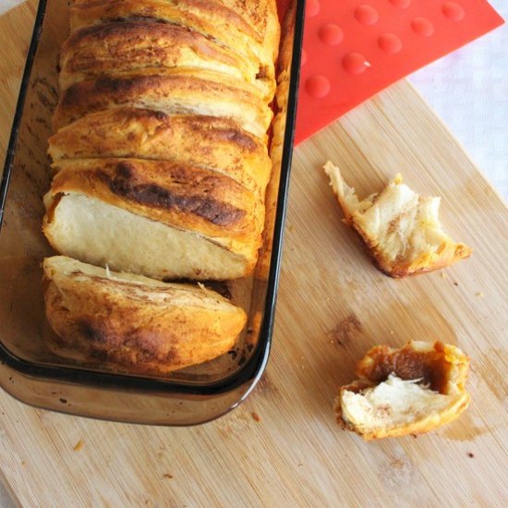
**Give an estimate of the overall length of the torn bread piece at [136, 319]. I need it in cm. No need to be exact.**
10

